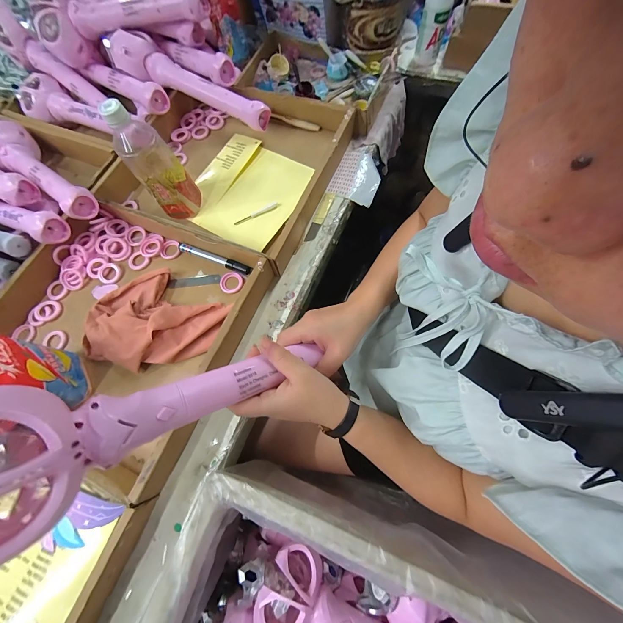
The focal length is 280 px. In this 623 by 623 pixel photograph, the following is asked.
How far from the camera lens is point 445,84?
1.970 ft

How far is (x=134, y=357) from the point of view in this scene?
0.387 metres

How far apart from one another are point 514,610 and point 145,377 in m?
0.522

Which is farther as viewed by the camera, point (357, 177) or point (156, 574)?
point (357, 177)

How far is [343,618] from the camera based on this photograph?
36.0 cm

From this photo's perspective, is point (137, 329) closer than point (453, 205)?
No

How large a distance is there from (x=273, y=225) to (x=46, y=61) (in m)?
0.580

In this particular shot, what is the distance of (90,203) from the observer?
0.450 metres

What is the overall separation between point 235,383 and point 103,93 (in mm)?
721

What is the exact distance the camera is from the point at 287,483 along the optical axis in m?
0.440

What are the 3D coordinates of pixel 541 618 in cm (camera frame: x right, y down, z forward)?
(23.6, 31.5, 28.3)

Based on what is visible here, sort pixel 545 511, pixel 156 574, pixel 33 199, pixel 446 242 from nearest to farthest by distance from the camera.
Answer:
pixel 545 511 → pixel 446 242 → pixel 156 574 → pixel 33 199

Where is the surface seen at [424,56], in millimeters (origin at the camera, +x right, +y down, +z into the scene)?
(243, -545, 590)

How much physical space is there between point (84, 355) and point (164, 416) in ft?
1.057

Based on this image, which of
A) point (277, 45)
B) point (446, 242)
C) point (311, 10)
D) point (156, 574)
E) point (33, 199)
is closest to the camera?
point (446, 242)

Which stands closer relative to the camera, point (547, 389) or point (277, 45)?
point (547, 389)

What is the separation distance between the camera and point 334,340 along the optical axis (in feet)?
1.049

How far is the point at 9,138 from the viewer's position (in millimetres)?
517

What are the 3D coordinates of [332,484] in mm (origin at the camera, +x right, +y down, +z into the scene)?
(45, 369, 588)

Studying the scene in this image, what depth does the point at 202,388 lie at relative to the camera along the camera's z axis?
0.244 m

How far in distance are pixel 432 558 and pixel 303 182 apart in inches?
22.81

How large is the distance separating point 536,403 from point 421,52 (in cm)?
74.2

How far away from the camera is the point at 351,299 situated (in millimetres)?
360
